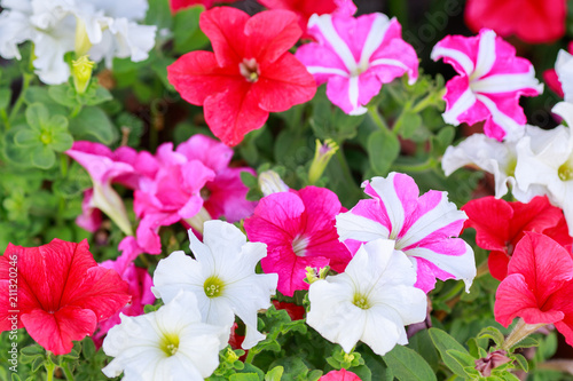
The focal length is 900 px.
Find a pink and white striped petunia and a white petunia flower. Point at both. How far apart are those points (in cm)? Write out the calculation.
Pink and white striped petunia: pixel (411, 229), depth ~ 43.9 cm
White petunia flower: pixel (220, 278), depth ~ 42.8 cm
Difference in the image plane ~ 9.5 cm
Depth difference = 43.9 - 42.8 = 1.1 cm
Distance = sqrt(difference in the image plane**2 + depth difference**2) = sqrt(9.5**2 + 1.1**2) = 9.6 cm
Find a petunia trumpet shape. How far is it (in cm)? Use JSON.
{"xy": [243, 71], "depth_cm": 50.1}
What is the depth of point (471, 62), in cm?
48.9
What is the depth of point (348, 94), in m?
0.480
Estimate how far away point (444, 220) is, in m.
0.432
